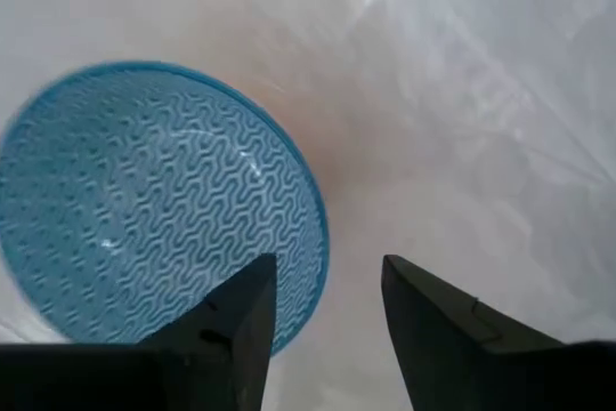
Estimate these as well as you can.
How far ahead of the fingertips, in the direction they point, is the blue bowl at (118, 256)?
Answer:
Close to 28 millimetres.
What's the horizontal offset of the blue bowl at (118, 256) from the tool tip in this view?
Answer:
It comes to 76 millimetres to the left.
